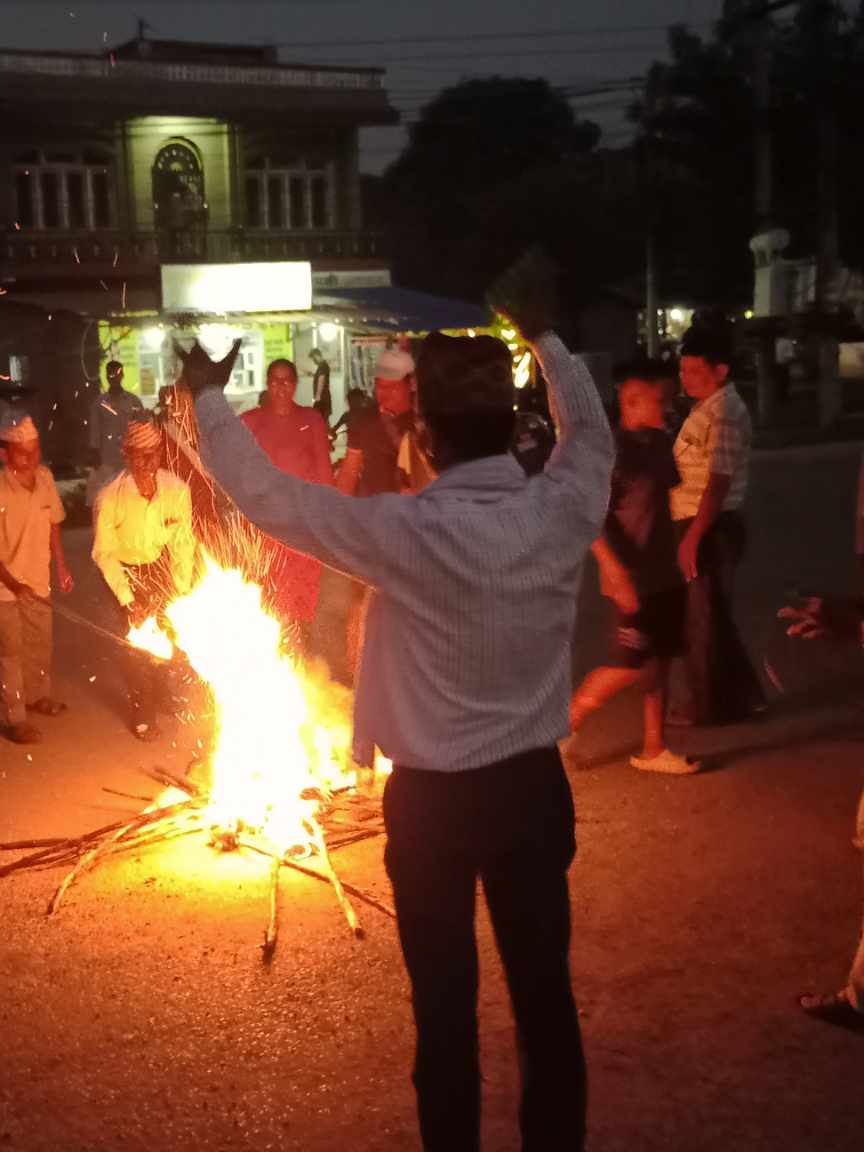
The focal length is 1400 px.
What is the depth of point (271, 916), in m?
4.949
